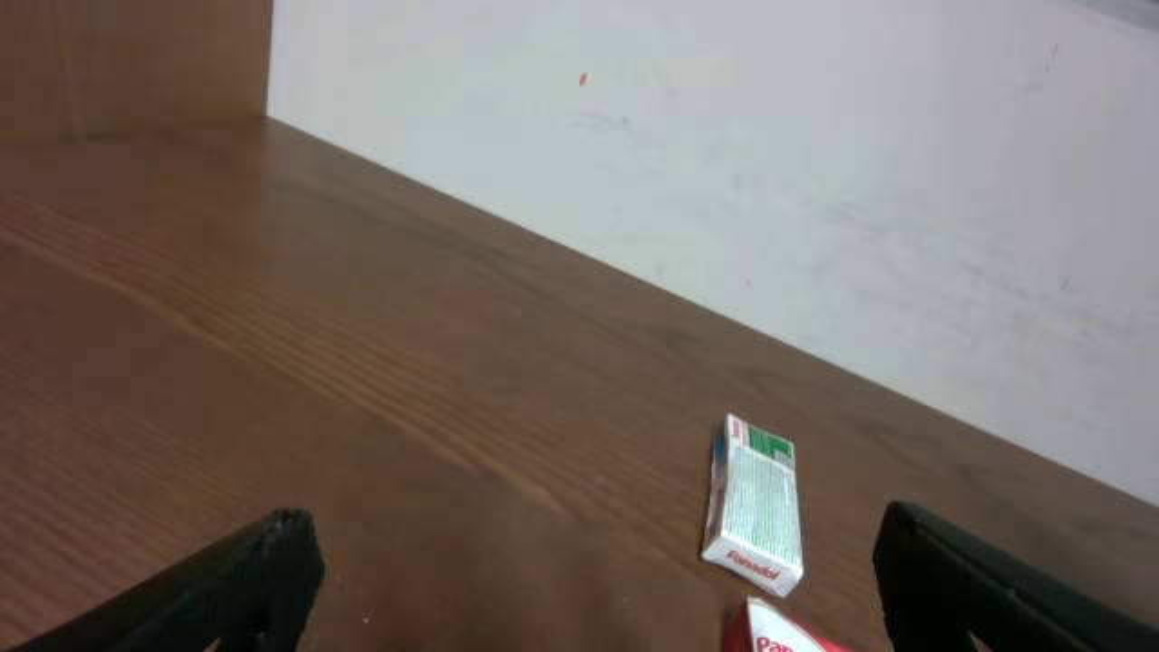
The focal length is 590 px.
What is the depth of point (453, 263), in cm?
53.2
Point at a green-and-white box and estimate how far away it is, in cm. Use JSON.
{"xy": [754, 522], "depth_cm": 32.4}
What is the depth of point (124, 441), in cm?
27.7
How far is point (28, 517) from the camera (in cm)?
23.5
